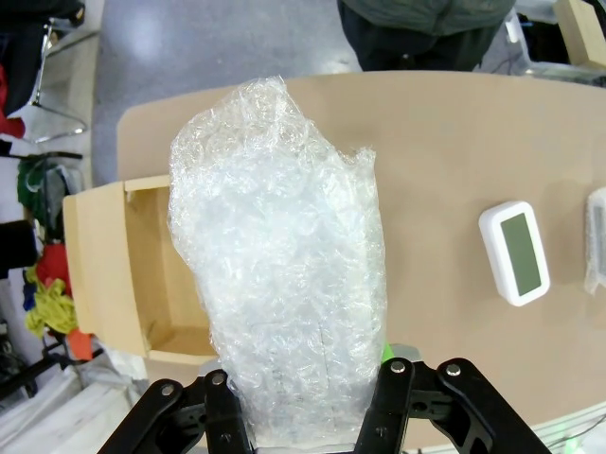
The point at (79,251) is 3.2 centimetres above the work surface.
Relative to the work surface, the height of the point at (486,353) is 0.0 centimetres.
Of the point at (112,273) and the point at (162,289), the point at (162,289) is lower.
